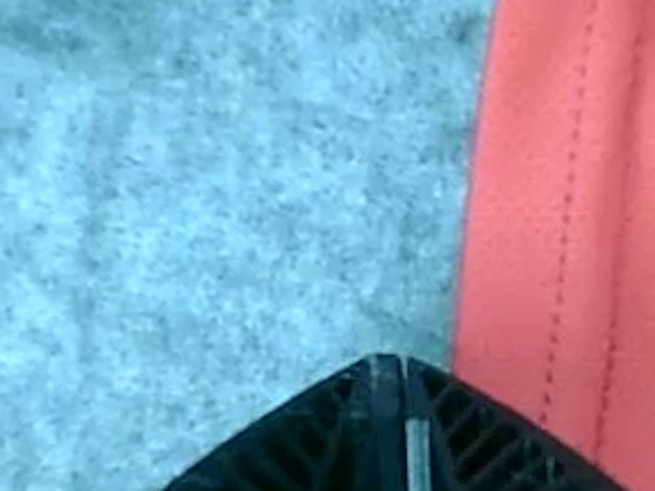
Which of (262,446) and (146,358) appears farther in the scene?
(146,358)

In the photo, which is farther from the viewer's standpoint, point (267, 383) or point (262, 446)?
point (267, 383)

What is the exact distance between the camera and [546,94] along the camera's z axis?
0.122 m

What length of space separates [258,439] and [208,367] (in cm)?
2.5

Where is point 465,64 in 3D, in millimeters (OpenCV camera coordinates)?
(17, -22, 126)

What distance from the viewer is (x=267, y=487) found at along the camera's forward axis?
10.5 cm

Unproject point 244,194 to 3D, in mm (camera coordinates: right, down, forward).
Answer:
(-10, -6, 131)

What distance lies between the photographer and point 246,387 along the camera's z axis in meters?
0.134

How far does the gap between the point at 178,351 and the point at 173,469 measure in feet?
0.050

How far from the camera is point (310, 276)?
0.431ft

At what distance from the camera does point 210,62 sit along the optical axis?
130 mm

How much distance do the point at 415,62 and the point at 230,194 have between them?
0.028 m

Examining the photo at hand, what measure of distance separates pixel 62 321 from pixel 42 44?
3.5cm

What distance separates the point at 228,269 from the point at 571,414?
0.046 meters

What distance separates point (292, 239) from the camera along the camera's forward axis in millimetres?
131

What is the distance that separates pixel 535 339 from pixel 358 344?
2.3cm

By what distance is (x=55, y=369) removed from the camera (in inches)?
5.39

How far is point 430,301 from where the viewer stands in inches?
5.09

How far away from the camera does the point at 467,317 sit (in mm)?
126

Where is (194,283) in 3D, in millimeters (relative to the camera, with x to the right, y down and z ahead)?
(-17, 5, 133)
